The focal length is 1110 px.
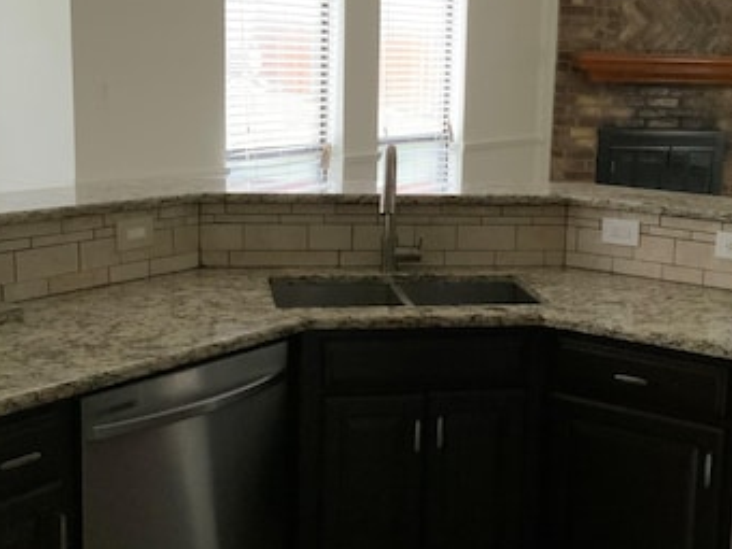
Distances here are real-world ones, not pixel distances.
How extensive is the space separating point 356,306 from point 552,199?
704mm

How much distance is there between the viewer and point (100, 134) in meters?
4.68

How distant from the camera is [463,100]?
658 cm

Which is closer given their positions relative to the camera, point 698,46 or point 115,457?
point 115,457

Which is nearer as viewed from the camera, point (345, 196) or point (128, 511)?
point (128, 511)

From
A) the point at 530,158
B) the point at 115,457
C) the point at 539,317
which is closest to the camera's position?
the point at 115,457

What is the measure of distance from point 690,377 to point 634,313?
28 centimetres

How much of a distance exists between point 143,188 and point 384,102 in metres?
2.98

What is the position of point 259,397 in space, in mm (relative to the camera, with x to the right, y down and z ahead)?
(-250, 290, 2671)

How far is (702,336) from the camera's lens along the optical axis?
2.63m

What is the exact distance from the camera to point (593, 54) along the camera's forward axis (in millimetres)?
6984

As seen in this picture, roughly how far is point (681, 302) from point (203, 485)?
1.36m

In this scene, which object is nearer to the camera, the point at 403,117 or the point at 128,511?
the point at 128,511

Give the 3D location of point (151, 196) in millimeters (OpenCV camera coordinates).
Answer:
(-585, -214, 3105)

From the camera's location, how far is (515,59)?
6.93 m

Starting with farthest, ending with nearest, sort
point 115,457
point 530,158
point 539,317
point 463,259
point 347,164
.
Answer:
1. point 530,158
2. point 347,164
3. point 463,259
4. point 539,317
5. point 115,457

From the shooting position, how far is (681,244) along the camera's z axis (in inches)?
126

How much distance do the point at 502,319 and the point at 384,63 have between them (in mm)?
3486

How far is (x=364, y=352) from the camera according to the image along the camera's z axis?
278 centimetres

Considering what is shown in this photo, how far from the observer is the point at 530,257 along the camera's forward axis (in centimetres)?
341

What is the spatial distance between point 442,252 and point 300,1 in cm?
253

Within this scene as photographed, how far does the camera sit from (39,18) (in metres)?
4.60

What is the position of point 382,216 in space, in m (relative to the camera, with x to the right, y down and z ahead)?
(0.05, -0.17, 3.26)
